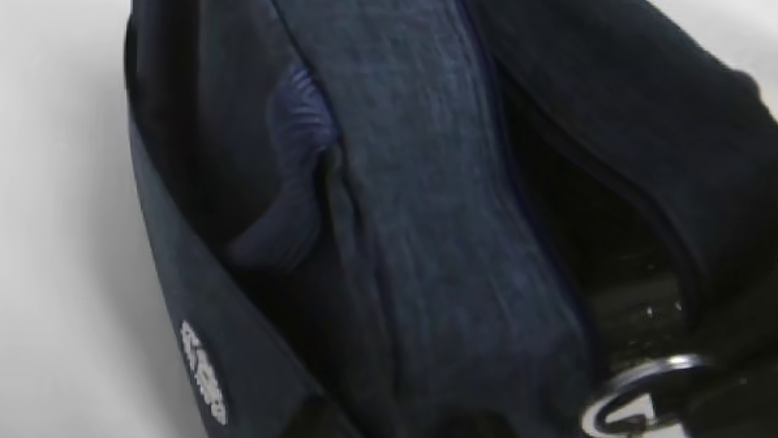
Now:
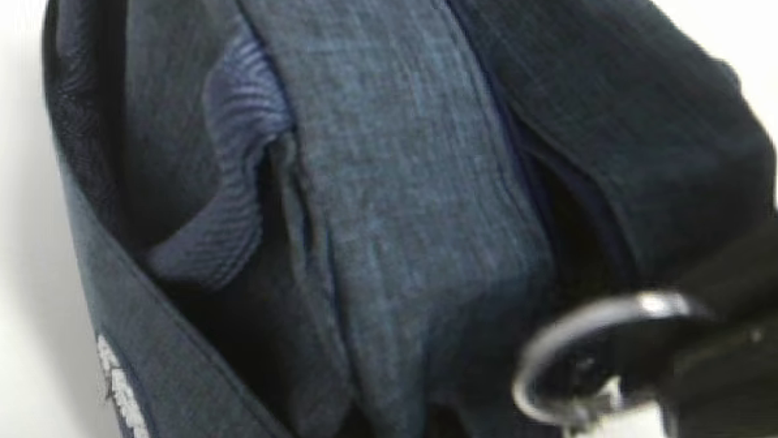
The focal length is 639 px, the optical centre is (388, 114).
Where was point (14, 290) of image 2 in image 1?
[100, 290]
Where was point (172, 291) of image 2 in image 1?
[245, 282]
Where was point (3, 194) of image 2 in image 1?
[86, 206]
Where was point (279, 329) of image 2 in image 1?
[338, 308]
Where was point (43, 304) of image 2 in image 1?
[125, 302]
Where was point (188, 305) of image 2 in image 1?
[260, 293]
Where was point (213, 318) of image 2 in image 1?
[281, 303]
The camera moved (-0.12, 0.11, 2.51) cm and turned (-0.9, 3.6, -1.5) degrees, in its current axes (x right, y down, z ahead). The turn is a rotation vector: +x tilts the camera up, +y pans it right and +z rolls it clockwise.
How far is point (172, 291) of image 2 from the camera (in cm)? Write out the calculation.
Match in image 1: (245, 282)
Lens distortion: small
With the camera's turn undone = (245, 282) rotated by (0.9, -3.6, 1.5) degrees = (199, 270)
Parallax in x = 199 − 172 = 27 px
Pixels from centre = 199 − 388 = -189 px
Depth = (focal length × move right − pixels from centre × move ahead) ÷ parallax = (639 × (-0.12) − (-189) × 2.51) ÷ 27 = (-76.68 − (-474.39)) ÷ 27 = 397.71 ÷ 27 = 14.7 cm
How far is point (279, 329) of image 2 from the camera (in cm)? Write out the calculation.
Match in image 1: (338, 308)
Lens distortion: small
With the camera's turn undone = (338, 308) rotated by (0.9, -3.6, 1.5) degrees = (293, 297)
Parallax in y = 297 − 329 = -32 px
Pixels from centre = 297 − 114 = 183 px
Depth = (focal length × move down − pixels from centre × move ahead) ÷ parallax = (639 × 0.11 − 183 × 2.51) ÷ (-32) = (70.29 − 459.33) ÷ (-32) = -389.04 ÷ (-32) = 12.2 cm
